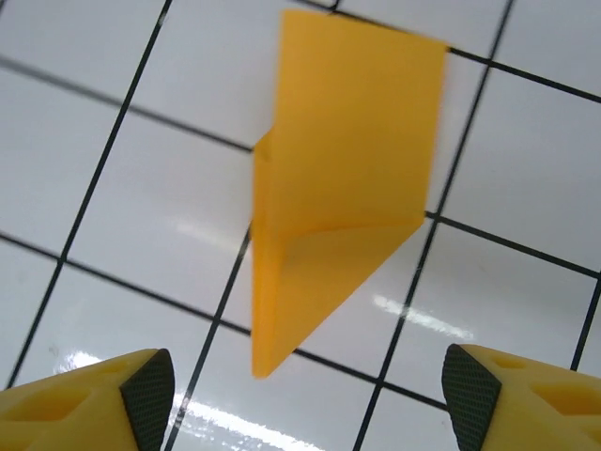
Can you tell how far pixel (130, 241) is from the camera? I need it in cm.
21.9 centimeters

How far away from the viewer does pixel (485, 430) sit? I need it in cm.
7.2 centimeters

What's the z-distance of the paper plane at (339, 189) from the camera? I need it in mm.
200 millimeters

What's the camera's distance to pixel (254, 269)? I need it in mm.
213 millimeters

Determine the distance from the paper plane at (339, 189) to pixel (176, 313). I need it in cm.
11.8 centimeters

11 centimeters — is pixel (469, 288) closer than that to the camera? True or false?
False

